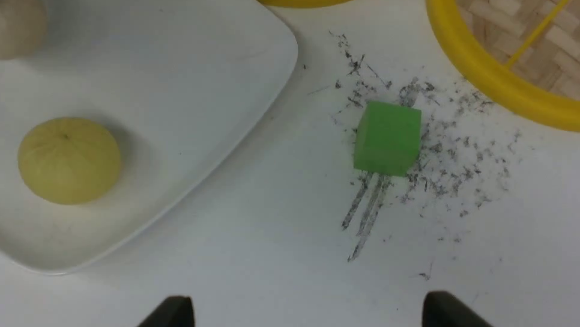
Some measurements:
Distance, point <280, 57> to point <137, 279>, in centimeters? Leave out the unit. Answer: 17.6
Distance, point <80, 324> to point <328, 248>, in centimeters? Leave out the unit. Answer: 15.4
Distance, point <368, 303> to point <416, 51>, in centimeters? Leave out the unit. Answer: 20.0
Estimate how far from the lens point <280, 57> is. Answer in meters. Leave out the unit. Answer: 0.381
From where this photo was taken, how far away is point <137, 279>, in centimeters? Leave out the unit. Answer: 32.4
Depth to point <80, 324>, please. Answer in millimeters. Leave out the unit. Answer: 309
